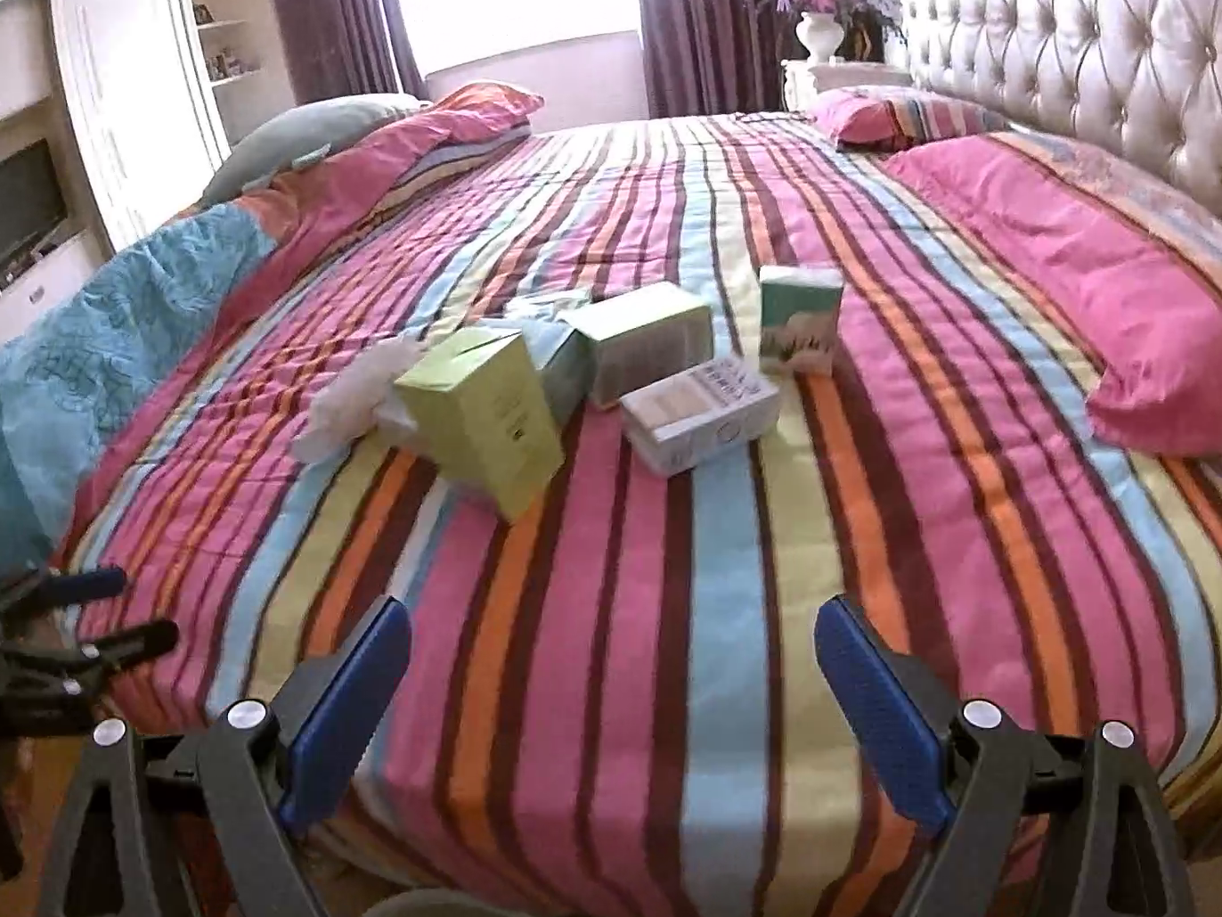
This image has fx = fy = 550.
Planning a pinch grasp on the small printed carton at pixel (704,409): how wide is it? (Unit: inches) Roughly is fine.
About 2 in.
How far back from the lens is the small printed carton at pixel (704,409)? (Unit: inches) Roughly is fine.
About 11 in.
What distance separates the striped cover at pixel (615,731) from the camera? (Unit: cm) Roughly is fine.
About 20 cm.
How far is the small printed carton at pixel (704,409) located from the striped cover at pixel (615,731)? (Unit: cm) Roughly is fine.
About 17 cm.
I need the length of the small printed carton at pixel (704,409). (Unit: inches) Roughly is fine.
About 3 in.
